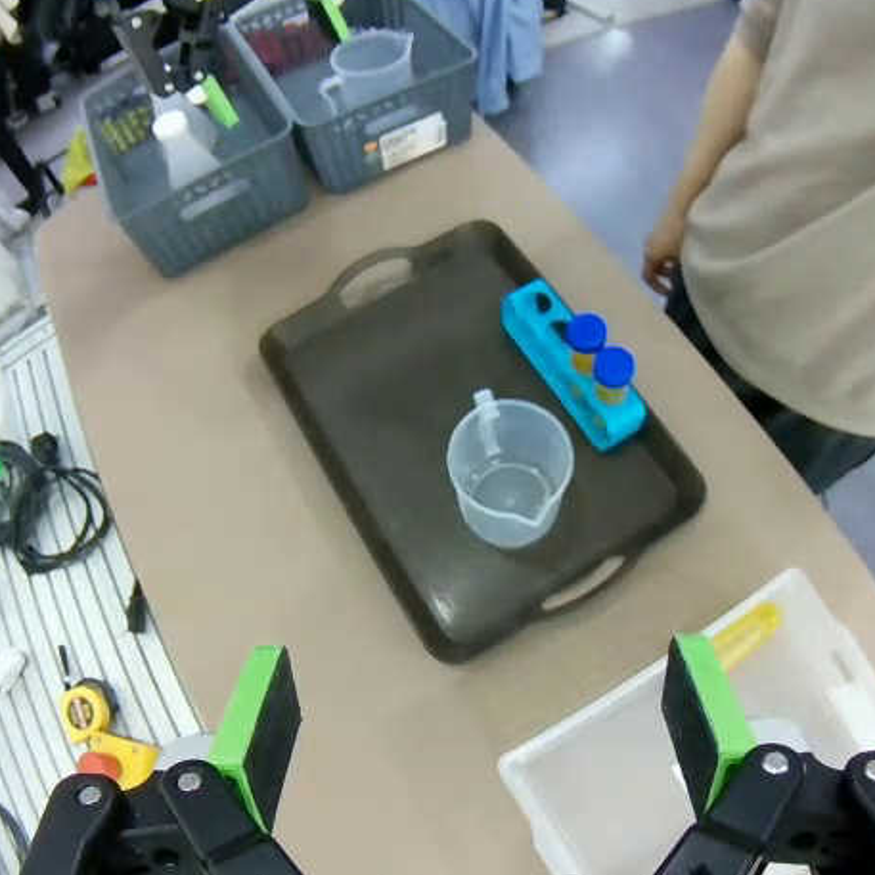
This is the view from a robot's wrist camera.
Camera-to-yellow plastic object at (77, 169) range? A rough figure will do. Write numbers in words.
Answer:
one thousand seven hundred one millimetres
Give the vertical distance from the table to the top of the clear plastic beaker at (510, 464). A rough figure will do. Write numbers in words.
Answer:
one hundred eleven millimetres
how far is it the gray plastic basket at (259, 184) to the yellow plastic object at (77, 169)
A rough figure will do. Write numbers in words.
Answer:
one thousand four hundred sixty-eight millimetres
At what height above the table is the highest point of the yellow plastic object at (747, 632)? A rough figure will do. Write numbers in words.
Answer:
fifty-three millimetres
